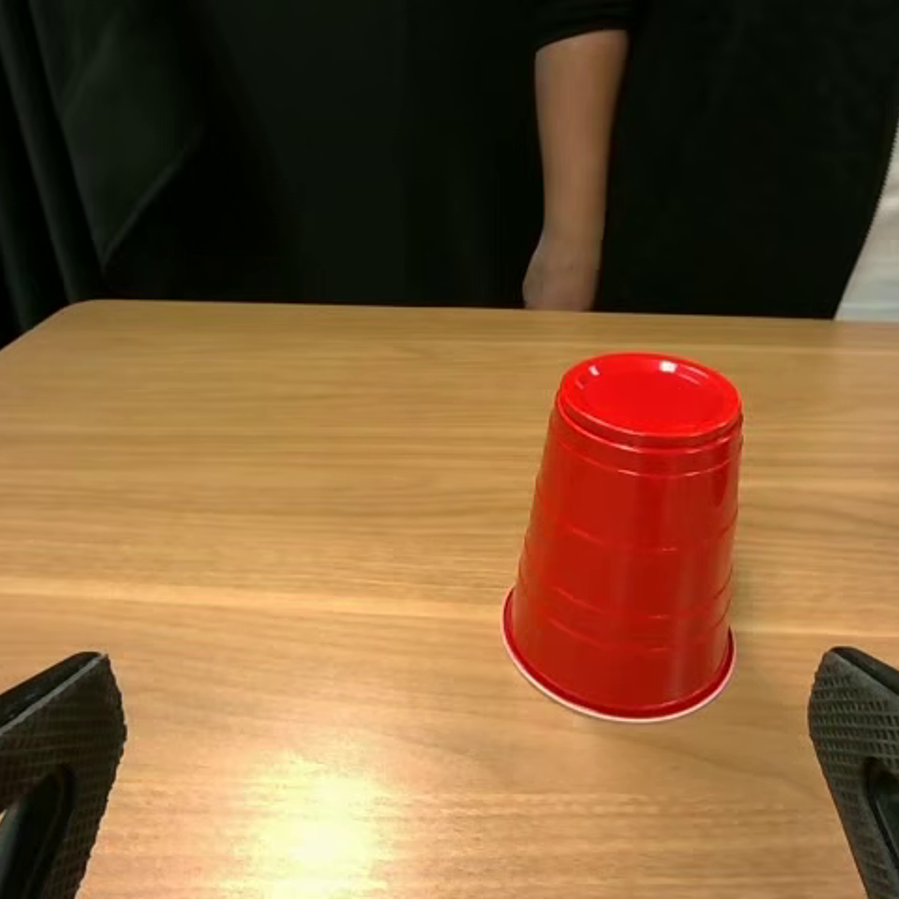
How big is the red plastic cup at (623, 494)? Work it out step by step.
True span ≈ 13.4 cm
Edges: (616, 718), (628, 354)
Span in the image = √((628 − 616)² + (718 − 354)²) = 364 px
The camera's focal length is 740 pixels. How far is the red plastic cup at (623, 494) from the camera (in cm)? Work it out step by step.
Depth = focal length × true span ÷ span in the image = 740 × 13.4 ÷ 364 = 27.2 cm
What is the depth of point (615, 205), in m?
0.603
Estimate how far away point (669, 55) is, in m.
0.543
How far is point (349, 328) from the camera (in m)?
0.584
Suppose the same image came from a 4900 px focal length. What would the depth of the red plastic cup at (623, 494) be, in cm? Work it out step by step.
Depth = focal length × true span ÷ span in the image = 4900 × 13.4 ÷ 364 = 180.4 cm
